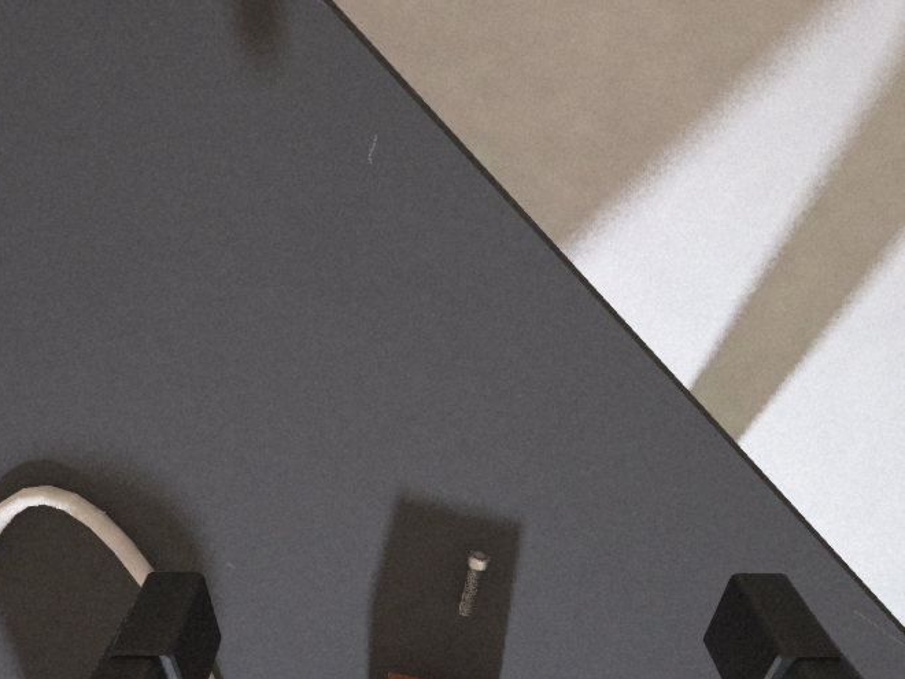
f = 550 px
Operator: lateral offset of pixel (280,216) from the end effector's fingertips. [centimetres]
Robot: left by 4.5 cm
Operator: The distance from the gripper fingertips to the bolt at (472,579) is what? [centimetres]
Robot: 6.6 cm
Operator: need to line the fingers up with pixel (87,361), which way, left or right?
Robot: left
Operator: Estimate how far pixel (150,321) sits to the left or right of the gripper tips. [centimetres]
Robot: left by 8.4 cm
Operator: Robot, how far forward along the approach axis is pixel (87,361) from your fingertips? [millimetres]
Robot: 72 mm
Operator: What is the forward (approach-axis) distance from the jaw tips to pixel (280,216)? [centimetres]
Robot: 8.2 cm
